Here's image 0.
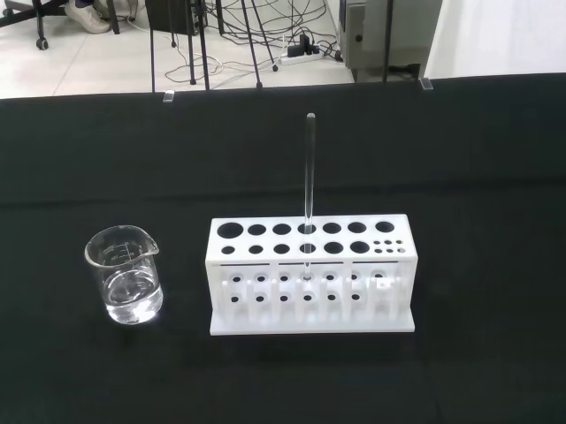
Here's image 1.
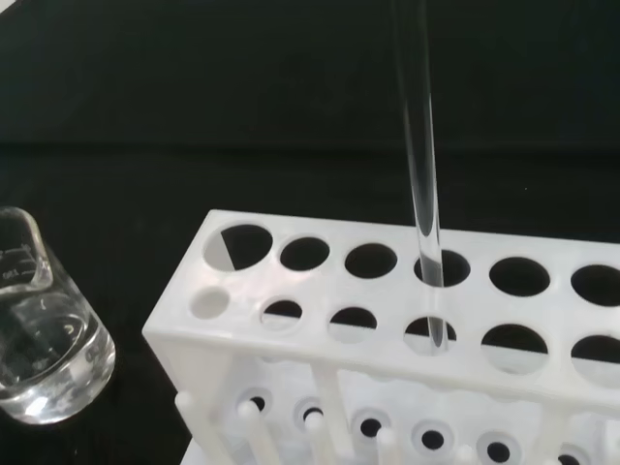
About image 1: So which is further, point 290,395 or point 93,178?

Point 93,178

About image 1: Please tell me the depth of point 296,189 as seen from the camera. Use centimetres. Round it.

Approximately 41 centimeters

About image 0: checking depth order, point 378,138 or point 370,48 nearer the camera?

Point 378,138

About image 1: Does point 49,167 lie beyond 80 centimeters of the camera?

No

